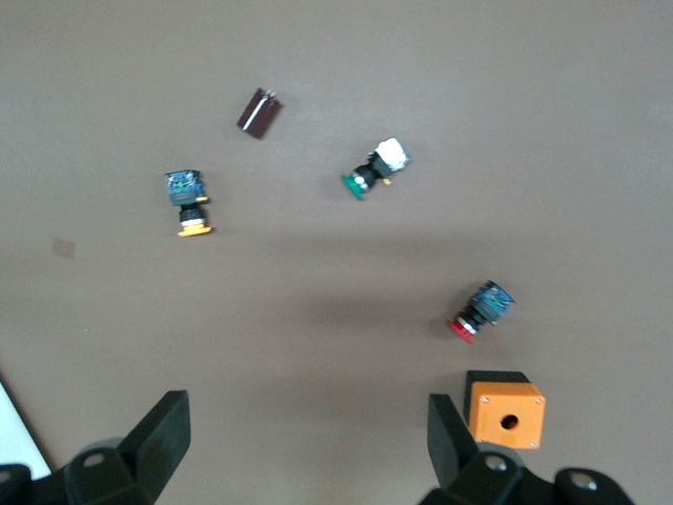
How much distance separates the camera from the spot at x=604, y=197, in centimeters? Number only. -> 49.3
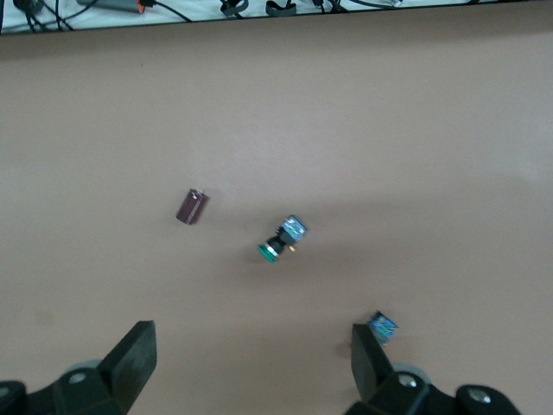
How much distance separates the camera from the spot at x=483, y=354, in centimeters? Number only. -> 57.1
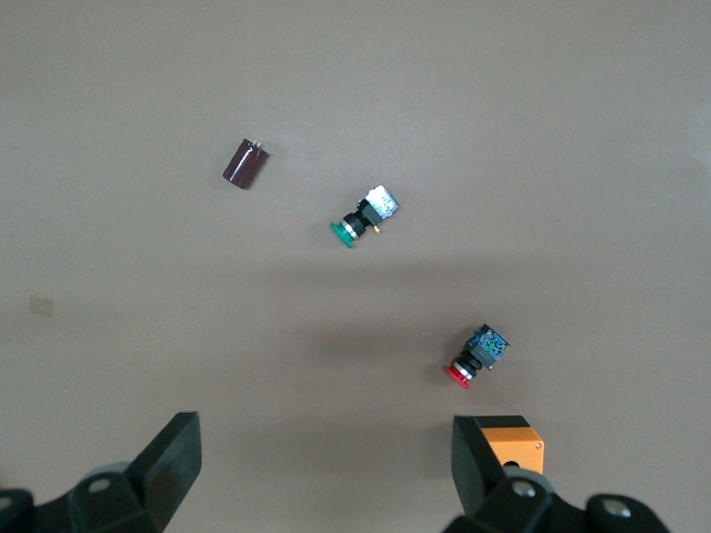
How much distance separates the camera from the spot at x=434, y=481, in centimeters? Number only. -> 57.9
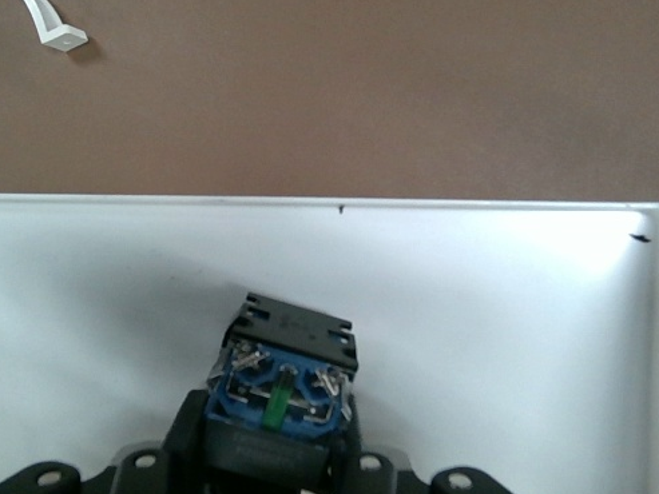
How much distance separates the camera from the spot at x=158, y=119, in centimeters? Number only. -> 39.4
